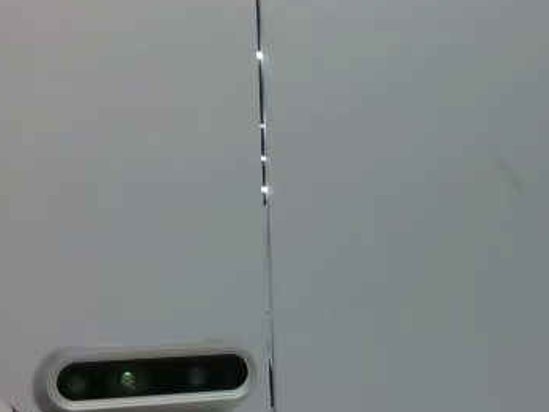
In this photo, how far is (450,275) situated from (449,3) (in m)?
0.27

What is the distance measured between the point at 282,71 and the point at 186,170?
13.0 centimetres

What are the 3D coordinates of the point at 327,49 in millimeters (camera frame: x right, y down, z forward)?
(51, -149, 907)

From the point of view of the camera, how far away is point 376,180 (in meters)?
0.89

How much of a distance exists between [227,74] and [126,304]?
229mm

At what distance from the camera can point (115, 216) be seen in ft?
2.86

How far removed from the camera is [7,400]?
843 millimetres

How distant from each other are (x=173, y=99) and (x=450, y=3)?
284 millimetres

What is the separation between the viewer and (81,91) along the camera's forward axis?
0.88m

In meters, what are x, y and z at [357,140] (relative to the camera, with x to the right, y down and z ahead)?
(0.079, -0.062, 0.897)

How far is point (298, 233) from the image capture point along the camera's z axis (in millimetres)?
881

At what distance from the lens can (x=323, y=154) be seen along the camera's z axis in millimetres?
893

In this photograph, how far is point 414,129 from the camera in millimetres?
901

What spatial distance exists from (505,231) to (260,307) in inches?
9.57

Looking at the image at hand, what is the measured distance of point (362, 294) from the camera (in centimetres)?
87.7

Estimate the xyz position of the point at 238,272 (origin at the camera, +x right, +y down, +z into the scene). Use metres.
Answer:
(-0.033, 0.061, 0.873)

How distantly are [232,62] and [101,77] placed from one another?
0.387 ft

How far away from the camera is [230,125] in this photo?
89.0 centimetres
